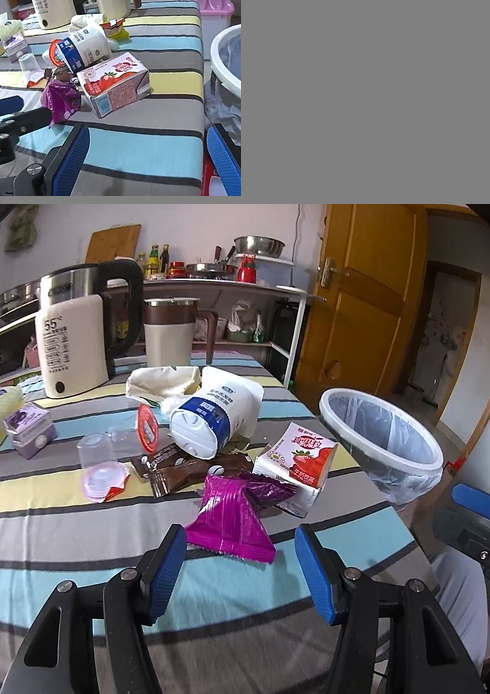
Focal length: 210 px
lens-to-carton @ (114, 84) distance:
217 millimetres
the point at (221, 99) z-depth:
257 millimetres
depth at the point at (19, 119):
161 millimetres
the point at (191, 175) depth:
160 millimetres
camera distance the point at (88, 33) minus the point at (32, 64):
-47 millimetres
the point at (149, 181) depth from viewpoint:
165 millimetres
